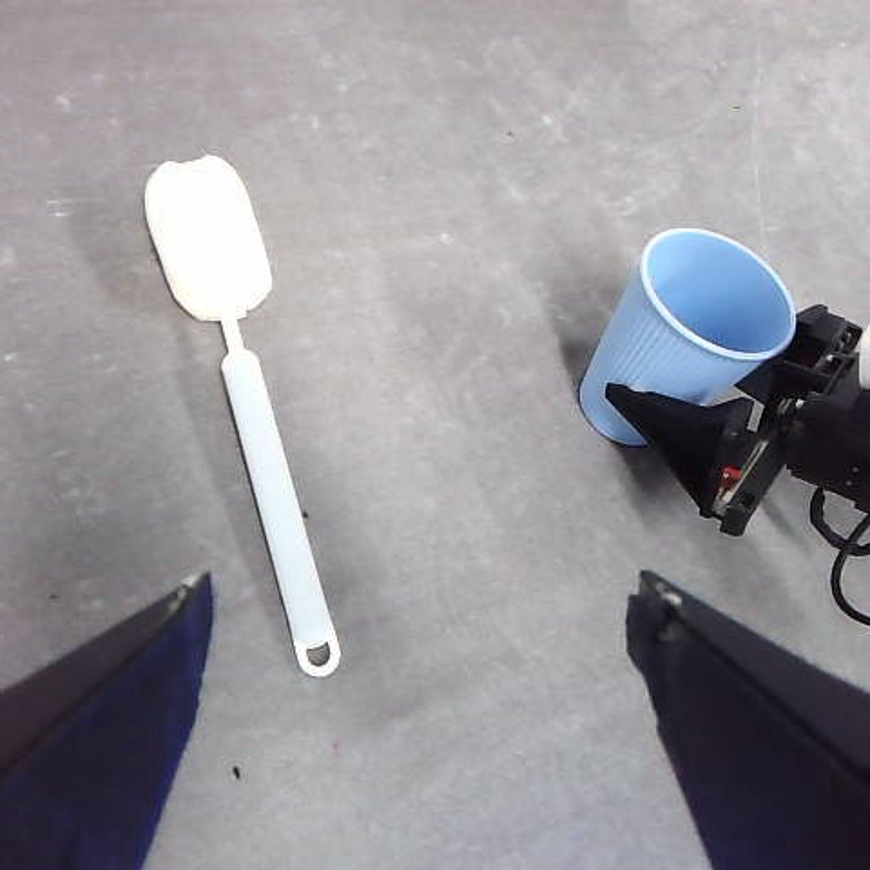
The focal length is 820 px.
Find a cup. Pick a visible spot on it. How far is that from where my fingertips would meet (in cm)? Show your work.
Where the fingertips would meet: pixel (422, 602), depth ≈ 13.3 cm
Cup: pixel (705, 312), depth ≈ 46.5 cm
Ahead = object depth - fingertip depth = 46.5 - 13.3 = 33.2 cm
Right of the fingertips ≈ 16.0 cm
Down from the fingertips ≈ -9.7 cm
Total distance = √(ahead² + right² + down²) = √(33.2² + 16.0² + (-9.7)²) = 38.1 cm
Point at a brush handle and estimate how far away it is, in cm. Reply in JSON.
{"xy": [310, 624], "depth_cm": 37.3}
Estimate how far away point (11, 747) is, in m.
0.08
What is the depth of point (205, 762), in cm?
34.7
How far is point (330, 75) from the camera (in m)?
0.59
